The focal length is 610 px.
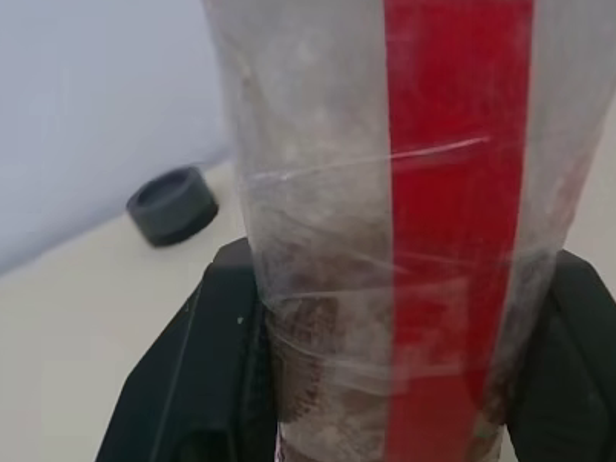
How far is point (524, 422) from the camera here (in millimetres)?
73

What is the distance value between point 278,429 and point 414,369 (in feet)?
0.068

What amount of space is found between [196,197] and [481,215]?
42.5 cm

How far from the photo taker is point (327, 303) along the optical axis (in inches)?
2.58

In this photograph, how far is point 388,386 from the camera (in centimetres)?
6.8

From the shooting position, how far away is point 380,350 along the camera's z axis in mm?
66

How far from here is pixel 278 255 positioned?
0.218 ft

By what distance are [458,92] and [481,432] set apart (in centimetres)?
4.2

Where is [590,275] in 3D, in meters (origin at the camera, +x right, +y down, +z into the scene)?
(0.033, 0.005, 0.070)

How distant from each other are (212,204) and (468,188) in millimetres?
431

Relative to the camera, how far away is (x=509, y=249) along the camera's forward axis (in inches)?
2.43

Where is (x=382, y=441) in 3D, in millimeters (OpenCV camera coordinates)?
(9, 25, 73)

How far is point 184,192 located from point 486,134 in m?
0.427

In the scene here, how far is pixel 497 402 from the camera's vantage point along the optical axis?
73 millimetres

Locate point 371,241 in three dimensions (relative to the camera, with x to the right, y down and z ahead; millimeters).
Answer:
(6, 1, 61)

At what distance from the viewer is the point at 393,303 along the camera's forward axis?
0.207 feet

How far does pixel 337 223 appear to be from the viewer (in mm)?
61
